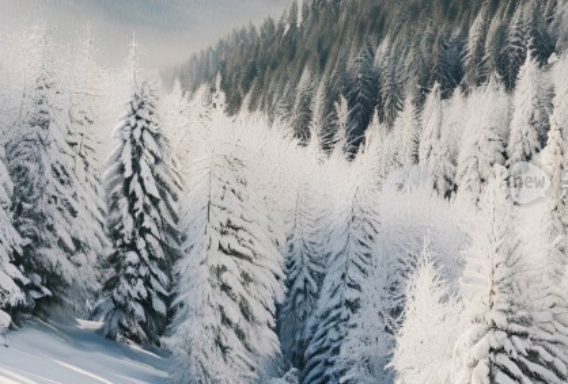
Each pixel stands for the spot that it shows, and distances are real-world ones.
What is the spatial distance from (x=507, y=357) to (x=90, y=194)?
2407cm

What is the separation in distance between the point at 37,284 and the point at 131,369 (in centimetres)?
608

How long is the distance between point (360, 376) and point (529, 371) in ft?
60.5

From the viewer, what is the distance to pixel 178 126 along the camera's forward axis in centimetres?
5563

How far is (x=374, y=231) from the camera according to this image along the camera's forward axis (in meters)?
45.1

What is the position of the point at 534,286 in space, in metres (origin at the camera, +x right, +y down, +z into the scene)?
(7.56, 2.87, 21.74)

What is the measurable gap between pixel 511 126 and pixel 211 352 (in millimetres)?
52804

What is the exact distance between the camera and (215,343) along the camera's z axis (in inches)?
1373

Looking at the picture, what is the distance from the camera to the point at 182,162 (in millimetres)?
53000

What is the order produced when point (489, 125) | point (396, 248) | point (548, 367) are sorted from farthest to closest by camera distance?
point (489, 125), point (396, 248), point (548, 367)

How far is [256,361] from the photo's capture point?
37129 mm

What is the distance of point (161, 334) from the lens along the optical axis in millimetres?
41928

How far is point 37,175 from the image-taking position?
114 feet

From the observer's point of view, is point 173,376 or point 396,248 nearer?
point 173,376

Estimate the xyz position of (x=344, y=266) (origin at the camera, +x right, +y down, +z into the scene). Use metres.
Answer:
(3.64, 4.51, 43.19)

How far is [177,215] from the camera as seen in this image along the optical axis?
141 ft

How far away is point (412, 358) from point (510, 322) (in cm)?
683

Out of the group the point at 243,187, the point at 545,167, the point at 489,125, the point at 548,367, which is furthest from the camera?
the point at 489,125

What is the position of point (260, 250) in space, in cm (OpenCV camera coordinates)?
(-127, 308, 3762)

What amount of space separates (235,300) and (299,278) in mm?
11111

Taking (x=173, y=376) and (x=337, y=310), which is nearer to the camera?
(x=173, y=376)

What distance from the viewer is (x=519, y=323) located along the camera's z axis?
69.8ft

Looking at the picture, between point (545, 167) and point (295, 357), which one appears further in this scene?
point (295, 357)
